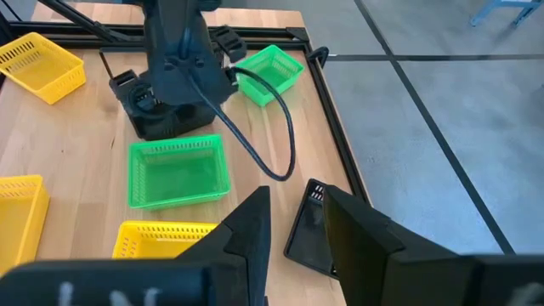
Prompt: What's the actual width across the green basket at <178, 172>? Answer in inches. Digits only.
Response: 4.6

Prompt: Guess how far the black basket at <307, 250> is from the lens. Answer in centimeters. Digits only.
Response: 51.3

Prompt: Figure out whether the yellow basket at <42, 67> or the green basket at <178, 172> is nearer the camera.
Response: green basket

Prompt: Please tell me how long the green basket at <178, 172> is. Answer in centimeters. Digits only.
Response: 16.4

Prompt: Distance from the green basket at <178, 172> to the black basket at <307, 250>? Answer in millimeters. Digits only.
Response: 283

